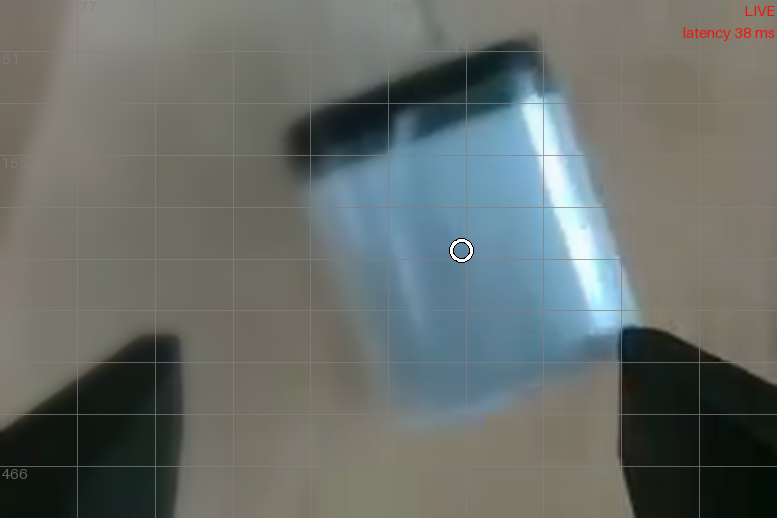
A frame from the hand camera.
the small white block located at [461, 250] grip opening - 2.9 cm.
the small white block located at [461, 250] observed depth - 11.2 cm.
